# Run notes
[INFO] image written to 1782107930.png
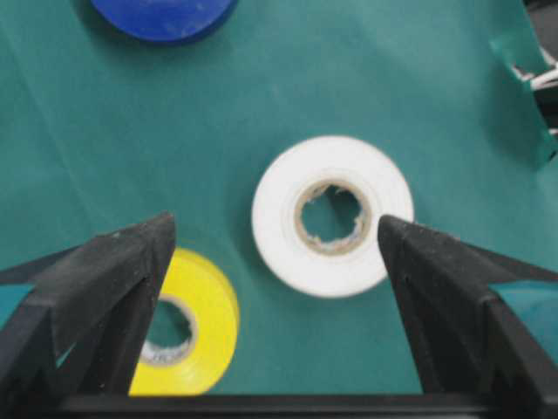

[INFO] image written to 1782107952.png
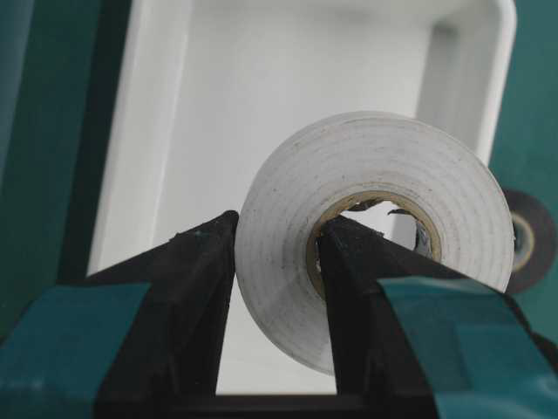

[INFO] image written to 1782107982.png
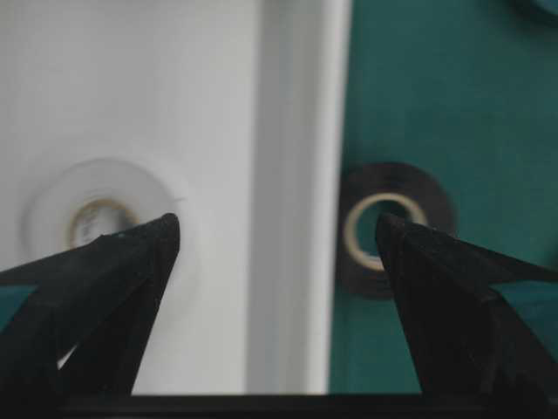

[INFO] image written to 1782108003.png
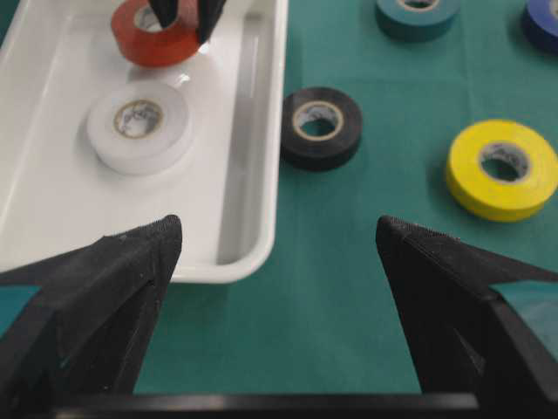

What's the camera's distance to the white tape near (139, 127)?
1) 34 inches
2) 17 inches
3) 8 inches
2
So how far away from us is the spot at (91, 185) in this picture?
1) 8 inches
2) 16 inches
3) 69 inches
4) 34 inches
2
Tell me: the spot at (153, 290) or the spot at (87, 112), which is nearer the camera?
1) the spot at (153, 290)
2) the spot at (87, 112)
1
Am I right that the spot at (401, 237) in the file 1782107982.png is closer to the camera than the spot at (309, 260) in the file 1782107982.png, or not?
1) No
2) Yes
2
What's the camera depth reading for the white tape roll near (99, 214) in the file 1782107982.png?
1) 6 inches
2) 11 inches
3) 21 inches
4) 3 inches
2
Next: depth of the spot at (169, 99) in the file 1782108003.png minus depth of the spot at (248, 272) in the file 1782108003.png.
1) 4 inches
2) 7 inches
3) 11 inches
1
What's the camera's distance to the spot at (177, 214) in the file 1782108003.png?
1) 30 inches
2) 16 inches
2
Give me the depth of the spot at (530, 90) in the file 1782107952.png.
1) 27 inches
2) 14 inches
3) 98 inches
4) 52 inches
2
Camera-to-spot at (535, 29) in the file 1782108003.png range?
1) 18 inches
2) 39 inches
1
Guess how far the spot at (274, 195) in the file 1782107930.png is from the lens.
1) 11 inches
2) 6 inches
1
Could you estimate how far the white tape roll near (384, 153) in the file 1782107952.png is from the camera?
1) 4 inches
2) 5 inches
2
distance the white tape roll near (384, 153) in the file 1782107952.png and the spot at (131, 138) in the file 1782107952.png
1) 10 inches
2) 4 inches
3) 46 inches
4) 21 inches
1
